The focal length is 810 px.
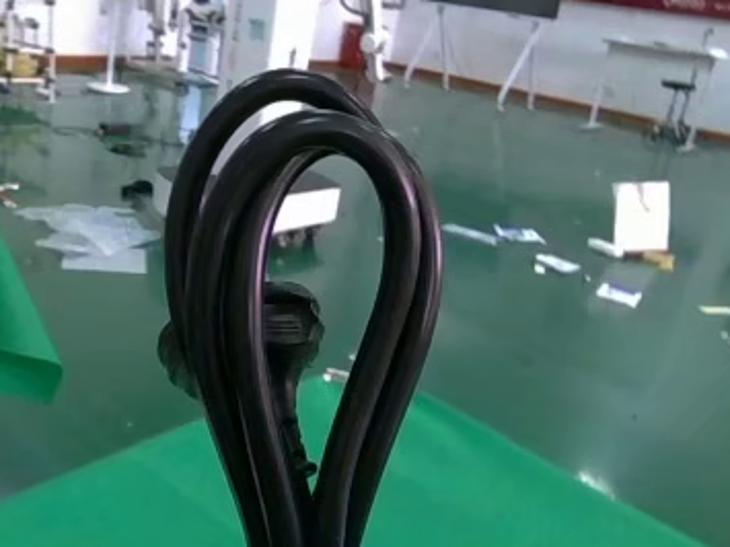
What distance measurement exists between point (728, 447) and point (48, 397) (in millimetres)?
2018

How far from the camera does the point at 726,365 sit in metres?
3.06

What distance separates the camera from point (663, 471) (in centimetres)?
230.6

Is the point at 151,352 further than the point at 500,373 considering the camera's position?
No

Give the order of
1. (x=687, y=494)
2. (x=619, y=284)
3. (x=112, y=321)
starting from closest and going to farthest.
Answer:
(x=687, y=494) → (x=112, y=321) → (x=619, y=284)

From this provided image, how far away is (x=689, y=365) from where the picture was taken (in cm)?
300.2

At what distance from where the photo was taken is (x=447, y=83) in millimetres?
8038

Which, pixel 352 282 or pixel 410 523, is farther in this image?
pixel 352 282

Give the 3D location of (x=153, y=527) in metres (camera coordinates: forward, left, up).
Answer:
(0.567, 0.153, -0.184)

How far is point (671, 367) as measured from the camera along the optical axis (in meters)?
2.96

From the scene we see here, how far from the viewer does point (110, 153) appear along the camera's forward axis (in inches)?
166.71

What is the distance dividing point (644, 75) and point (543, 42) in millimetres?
917

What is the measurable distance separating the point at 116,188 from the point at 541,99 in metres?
5.15

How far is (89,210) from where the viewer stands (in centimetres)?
335.4

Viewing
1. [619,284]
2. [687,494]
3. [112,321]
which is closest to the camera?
[687,494]

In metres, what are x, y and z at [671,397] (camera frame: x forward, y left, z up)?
(2.732, -0.979, -0.403)

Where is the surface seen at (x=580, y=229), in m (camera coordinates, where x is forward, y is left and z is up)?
(4.313, -1.095, 0.227)

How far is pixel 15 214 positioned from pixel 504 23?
5701mm

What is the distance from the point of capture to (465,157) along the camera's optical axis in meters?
5.44

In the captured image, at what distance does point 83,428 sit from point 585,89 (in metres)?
6.53

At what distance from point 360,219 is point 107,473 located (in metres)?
3.28

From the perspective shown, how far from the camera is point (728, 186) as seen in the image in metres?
5.90
